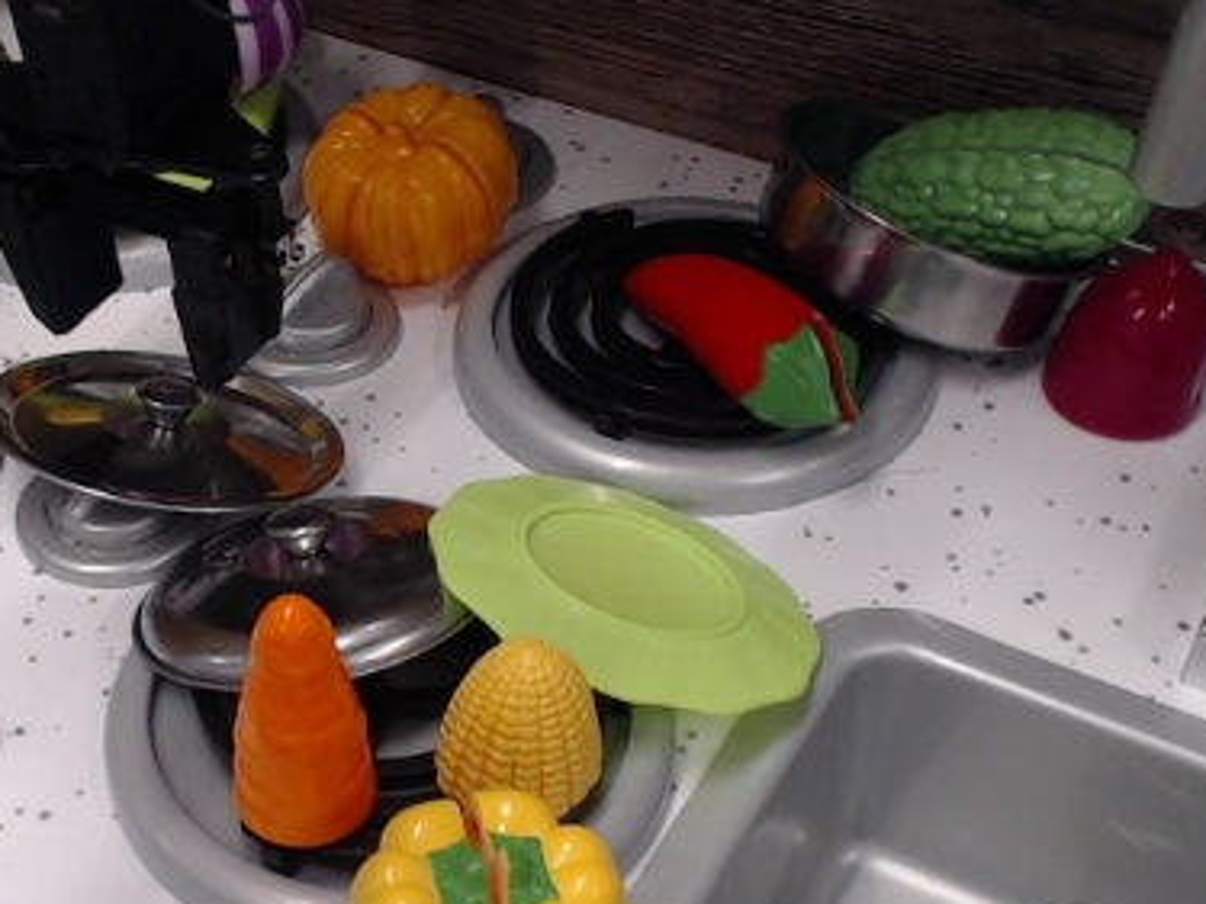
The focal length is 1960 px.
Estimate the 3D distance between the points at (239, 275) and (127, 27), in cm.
6.2
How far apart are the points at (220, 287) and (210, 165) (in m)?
0.030
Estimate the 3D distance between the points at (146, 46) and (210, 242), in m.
0.047
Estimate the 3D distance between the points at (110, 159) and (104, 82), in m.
0.021
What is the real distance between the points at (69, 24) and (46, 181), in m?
0.061
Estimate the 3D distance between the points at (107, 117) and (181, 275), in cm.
4.0
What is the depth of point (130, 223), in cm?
48.2
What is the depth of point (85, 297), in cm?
52.4
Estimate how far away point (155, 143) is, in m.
0.457
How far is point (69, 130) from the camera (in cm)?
46.2
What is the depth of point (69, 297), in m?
0.519
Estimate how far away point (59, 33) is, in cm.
44.1
